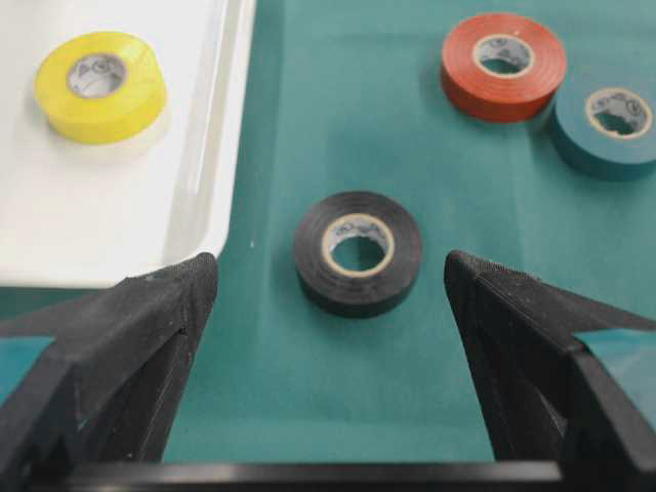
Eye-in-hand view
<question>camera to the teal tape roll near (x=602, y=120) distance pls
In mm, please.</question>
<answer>391 millimetres, roughly.</answer>
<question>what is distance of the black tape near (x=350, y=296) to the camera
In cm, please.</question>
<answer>About 32.0 centimetres.</answer>
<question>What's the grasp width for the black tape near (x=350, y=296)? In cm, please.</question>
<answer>Somewhere near 6.4 centimetres.</answer>
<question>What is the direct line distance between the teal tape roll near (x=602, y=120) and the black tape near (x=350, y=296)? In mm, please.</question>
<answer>That's roughly 197 millimetres.</answer>
